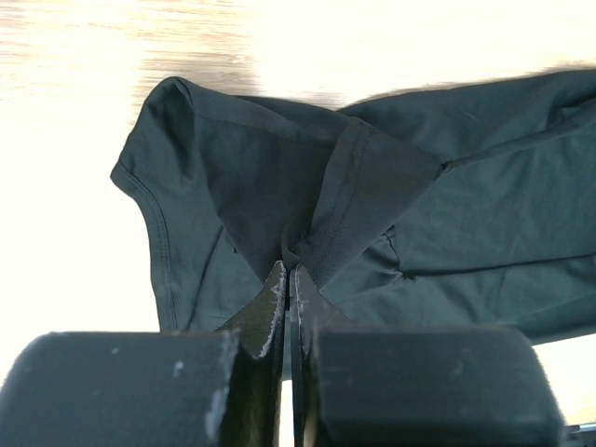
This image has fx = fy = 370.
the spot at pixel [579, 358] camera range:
421 millimeters
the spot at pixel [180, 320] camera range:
311 millimeters
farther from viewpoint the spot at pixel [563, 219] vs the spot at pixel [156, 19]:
The spot at pixel [563, 219]
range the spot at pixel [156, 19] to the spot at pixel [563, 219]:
374 millimeters
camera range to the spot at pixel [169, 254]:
288 millimeters
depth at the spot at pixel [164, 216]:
277 millimeters
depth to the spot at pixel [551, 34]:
274 millimeters
